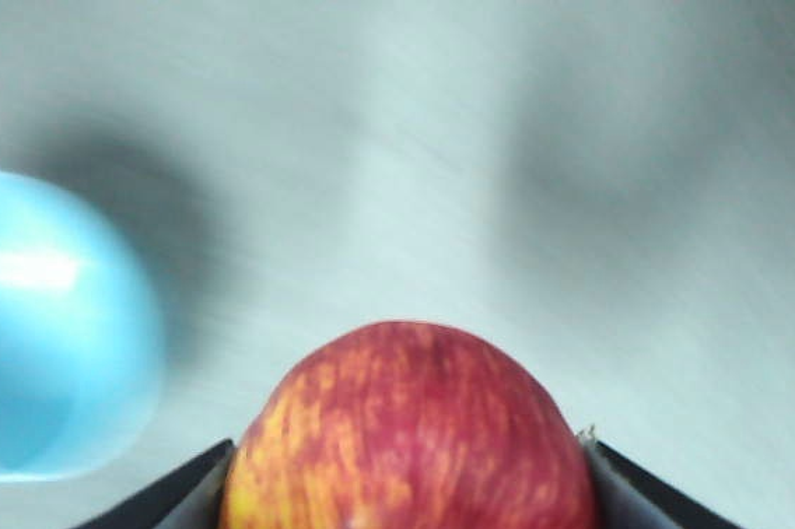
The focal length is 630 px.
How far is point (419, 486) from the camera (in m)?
0.094
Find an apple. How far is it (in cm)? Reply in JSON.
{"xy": [409, 476], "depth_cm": 9.4}
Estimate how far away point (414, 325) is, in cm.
12.1
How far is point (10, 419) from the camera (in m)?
0.259
